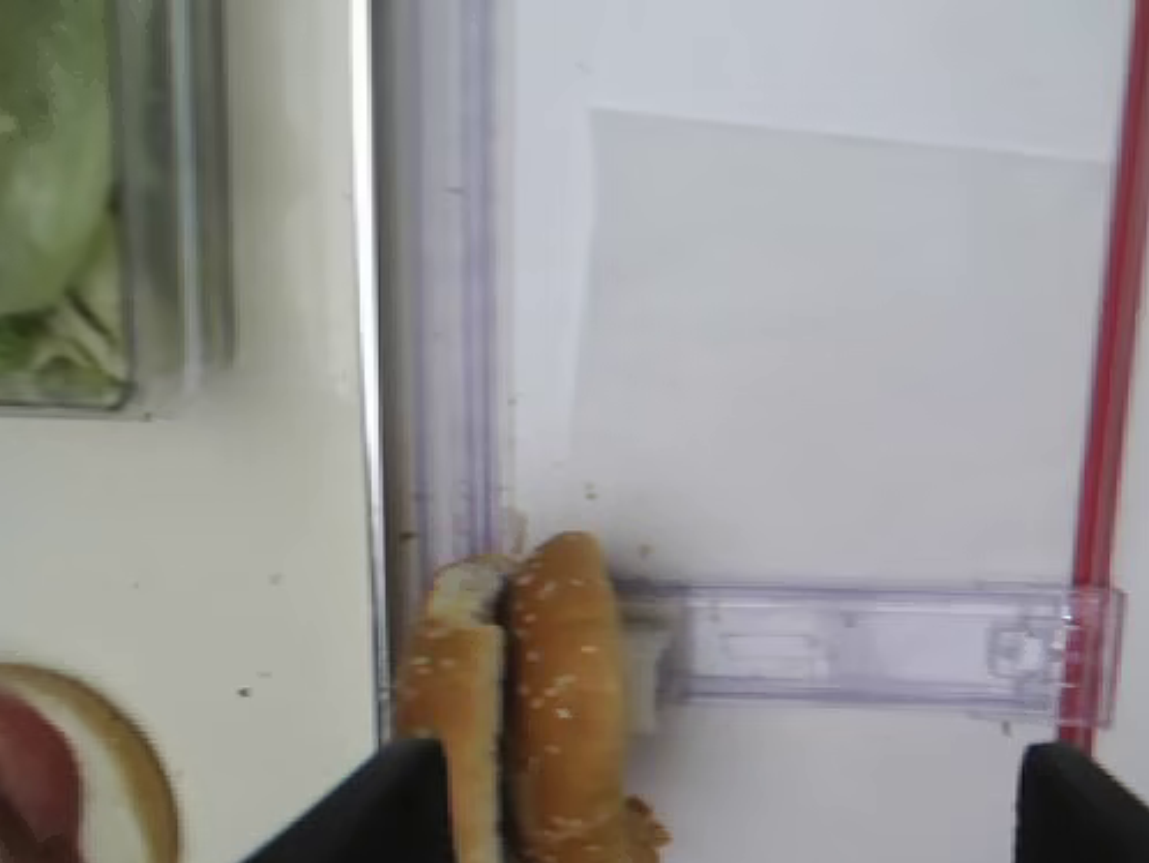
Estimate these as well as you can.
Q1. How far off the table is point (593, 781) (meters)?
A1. 0.081

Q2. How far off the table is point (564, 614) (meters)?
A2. 0.069

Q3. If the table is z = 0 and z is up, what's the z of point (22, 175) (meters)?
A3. 0.043

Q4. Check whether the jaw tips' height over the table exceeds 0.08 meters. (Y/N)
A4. Y

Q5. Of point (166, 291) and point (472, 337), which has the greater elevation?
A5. point (166, 291)

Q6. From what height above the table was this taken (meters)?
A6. 0.295

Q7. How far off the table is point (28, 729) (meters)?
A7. 0.020

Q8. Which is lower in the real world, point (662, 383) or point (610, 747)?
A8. point (662, 383)

